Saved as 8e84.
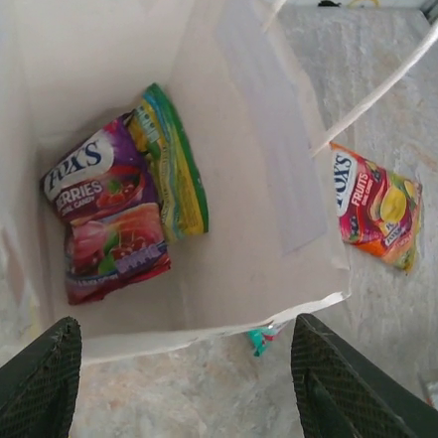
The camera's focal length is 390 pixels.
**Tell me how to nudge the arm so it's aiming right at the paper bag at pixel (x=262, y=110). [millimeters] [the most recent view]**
Right by 44 mm, up by 17 mm.

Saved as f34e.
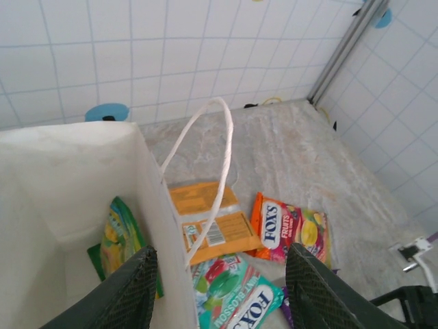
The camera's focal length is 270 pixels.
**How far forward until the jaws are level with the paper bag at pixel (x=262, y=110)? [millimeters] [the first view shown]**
152 mm.

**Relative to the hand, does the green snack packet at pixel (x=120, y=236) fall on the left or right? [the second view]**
Left.

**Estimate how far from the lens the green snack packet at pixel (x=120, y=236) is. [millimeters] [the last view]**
326 mm.

